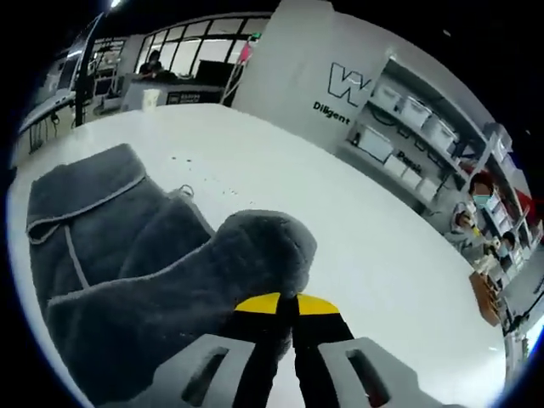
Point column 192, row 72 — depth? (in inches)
Somewhere near 109.1 in.
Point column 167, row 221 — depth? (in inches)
Somewhere near 6.7 in.
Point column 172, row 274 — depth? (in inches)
Somewhere near 4.9 in.
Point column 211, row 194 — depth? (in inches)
Somewhere near 10.1 in.
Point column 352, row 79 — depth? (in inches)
Somewhere near 67.2 in.
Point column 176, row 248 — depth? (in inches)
Somewhere near 5.9 in.
